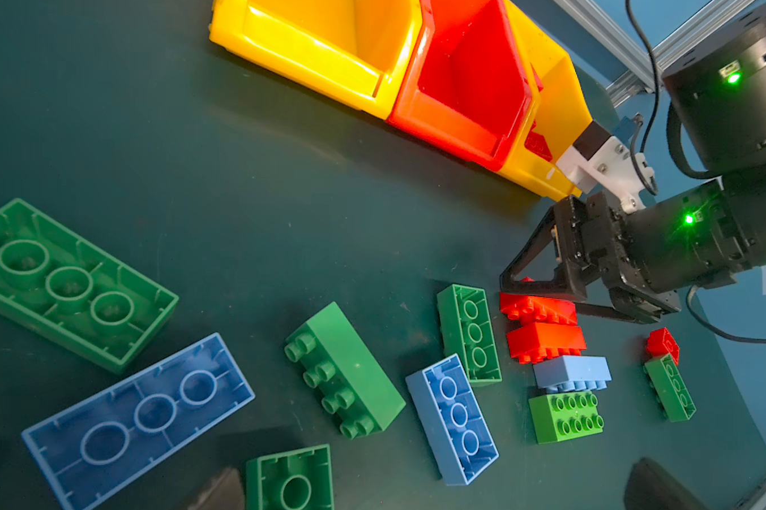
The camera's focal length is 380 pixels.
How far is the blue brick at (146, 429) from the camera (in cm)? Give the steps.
Physical span ≈ 3.1 cm
Edges: (119, 382), (163, 459)
Apparent span = sqrt((163 - 119)^2 + (459 - 382)^2) = 89 px
Distance from the camera = focal length * physical span / apparent span = 380 * 3.1 / 89 = 13.2 cm
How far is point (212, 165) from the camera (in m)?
0.21
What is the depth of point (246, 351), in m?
0.19
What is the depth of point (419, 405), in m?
0.23
